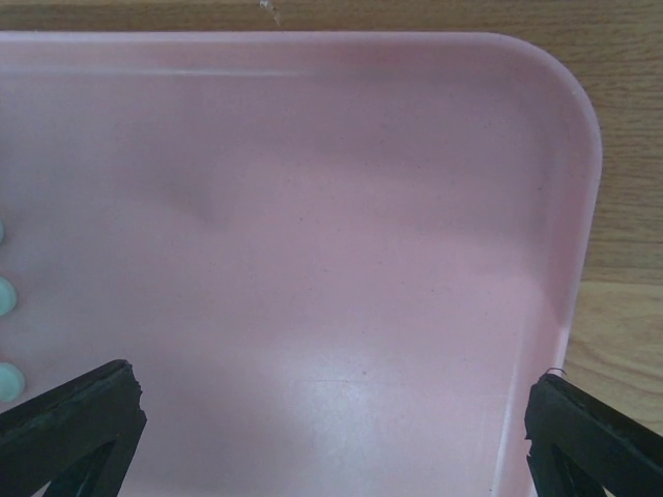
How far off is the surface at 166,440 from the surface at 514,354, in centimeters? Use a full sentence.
As the crow flies, the surface at 514,354 to the surface at 166,440 is 13.5 cm.
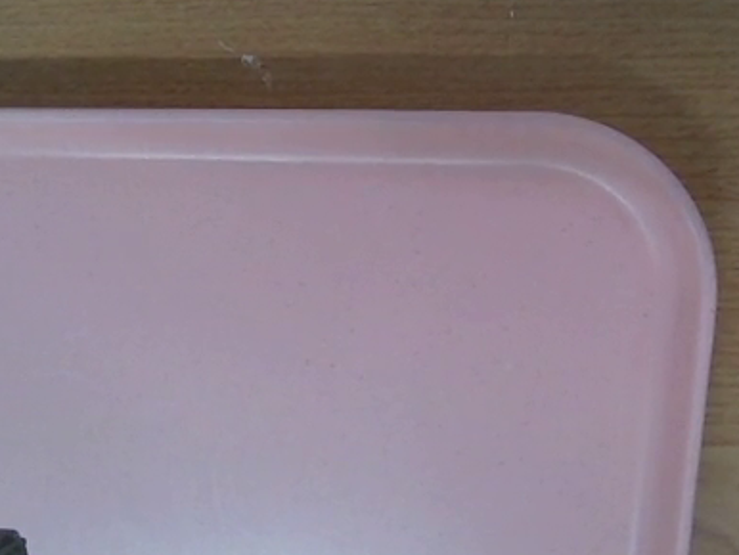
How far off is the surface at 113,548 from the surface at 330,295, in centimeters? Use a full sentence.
As the crow flies, the surface at 330,295 to the surface at 113,548 is 8.4 cm.
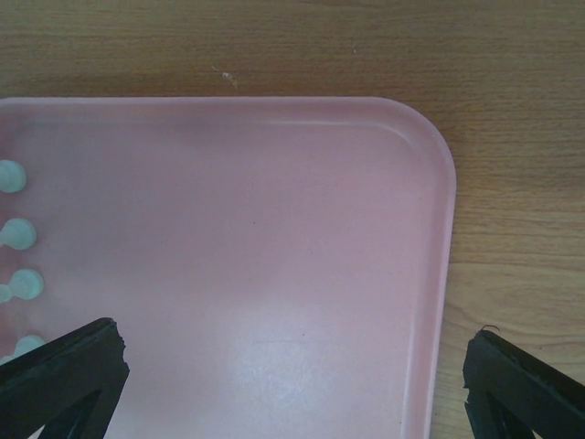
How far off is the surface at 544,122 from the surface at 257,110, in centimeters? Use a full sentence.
As the crow flies, the surface at 257,110 to the surface at 544,122 is 11.4 cm.
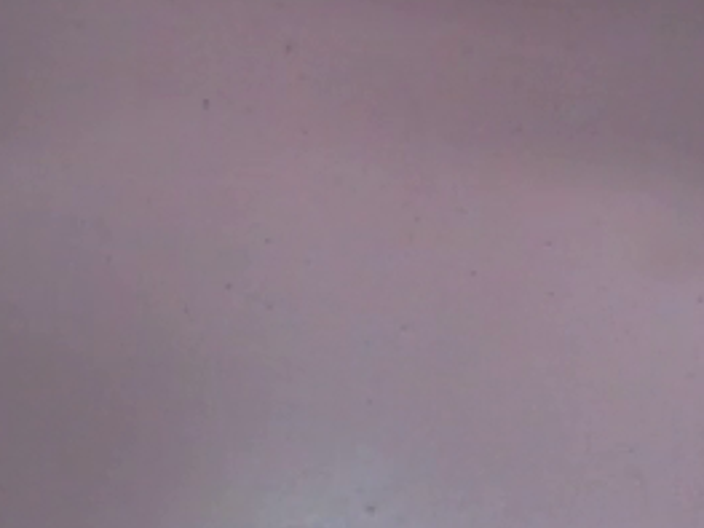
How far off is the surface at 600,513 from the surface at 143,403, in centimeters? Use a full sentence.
As the crow flies, the surface at 143,403 to the surface at 600,513 is 6.0 cm.
